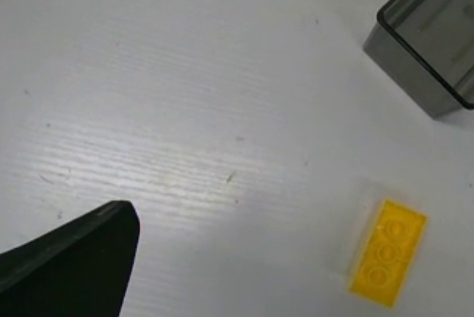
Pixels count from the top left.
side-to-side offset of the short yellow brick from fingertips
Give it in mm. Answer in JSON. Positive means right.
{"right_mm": 53}
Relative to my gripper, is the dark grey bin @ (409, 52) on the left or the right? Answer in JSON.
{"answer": "right"}
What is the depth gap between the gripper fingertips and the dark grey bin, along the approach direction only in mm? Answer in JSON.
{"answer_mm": 176}
